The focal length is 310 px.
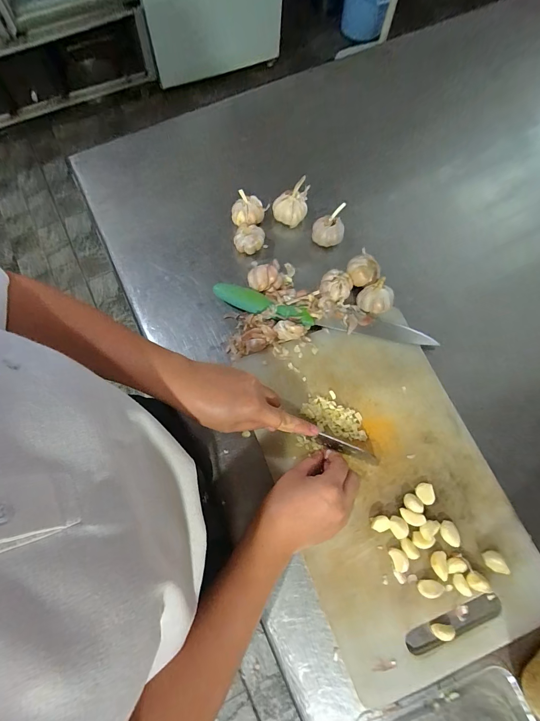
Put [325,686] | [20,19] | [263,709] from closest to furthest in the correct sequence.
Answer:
1. [325,686]
2. [263,709]
3. [20,19]

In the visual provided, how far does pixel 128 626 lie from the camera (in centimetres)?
14.5

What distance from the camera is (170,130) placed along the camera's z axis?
23.19 inches

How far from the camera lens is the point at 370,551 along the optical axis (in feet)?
1.115

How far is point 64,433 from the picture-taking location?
6.63 inches

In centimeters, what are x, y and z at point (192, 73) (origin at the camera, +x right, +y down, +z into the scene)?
(-49.9, -174.8, 211.8)

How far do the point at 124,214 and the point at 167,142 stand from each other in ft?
0.532

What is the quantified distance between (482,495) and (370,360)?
20.7 cm

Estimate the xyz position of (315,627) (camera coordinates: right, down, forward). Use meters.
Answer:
(0.048, 0.295, 0.316)

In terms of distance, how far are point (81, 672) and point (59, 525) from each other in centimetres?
6.6

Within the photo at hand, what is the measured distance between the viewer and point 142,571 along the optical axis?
0.166m

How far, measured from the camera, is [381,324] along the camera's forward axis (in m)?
0.447

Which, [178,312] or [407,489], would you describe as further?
[178,312]

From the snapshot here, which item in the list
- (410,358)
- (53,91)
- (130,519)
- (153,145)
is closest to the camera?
(130,519)

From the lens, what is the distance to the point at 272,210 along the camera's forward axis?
49.8 cm

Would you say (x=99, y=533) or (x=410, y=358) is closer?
(x=99, y=533)

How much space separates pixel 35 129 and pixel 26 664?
2.745 m

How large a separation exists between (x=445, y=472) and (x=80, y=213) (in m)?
1.945

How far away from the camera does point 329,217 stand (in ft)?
1.550

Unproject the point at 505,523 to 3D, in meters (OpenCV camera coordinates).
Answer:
(0.274, 0.196, 0.370)

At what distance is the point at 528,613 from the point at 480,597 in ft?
0.163

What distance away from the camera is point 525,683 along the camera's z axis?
30.0 centimetres

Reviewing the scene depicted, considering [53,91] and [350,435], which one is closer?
[350,435]
